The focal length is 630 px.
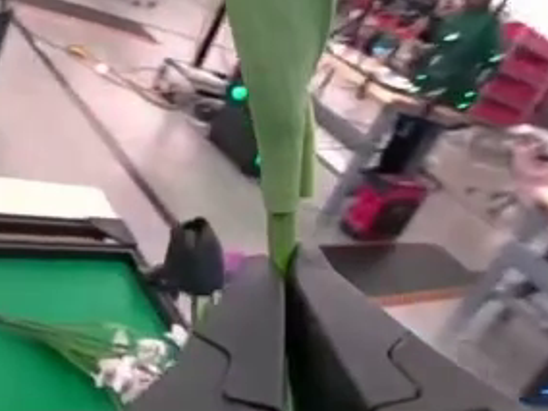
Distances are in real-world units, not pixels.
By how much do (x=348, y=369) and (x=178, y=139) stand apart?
3909 millimetres

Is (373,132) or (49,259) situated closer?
(49,259)

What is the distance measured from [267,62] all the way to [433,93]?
4.311 meters

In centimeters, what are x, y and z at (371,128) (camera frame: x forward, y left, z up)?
(411.9, -61.9, 50.3)

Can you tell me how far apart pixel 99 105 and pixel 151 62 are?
1.072 meters

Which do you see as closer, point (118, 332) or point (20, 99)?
point (118, 332)

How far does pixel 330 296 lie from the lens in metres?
0.089

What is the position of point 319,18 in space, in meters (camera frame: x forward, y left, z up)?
(0.099, -0.007, 0.030)

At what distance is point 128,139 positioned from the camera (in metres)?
3.522

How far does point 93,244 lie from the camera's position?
86.7cm

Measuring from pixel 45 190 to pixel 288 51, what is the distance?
905 millimetres

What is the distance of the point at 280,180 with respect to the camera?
107 mm

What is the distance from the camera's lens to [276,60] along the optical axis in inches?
3.92

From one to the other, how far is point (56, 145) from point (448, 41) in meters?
2.607

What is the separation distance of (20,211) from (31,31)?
12.382 ft

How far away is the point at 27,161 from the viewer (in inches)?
110.30

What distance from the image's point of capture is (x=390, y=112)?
4082 millimetres

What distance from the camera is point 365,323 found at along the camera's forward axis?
0.264 feet

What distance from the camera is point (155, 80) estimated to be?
444.1cm

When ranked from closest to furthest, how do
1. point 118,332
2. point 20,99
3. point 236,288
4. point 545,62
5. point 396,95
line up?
point 236,288
point 118,332
point 20,99
point 396,95
point 545,62

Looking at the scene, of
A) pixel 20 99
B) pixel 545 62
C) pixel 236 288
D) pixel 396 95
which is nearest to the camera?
pixel 236 288

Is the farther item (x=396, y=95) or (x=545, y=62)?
(x=545, y=62)

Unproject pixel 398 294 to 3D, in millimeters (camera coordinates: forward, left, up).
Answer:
(3537, -674, -487)
